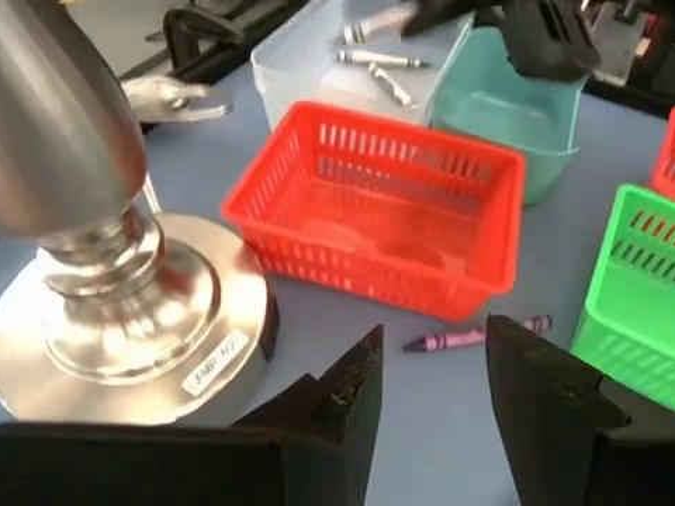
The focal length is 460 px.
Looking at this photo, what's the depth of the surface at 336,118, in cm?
approx. 29.7 cm
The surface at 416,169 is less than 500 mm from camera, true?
yes
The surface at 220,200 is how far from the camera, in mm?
approx. 320 mm
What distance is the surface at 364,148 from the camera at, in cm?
approx. 30.6 cm
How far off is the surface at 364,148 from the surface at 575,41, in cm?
approx. 14.1 cm
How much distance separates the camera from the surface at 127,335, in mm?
approx. 204 mm
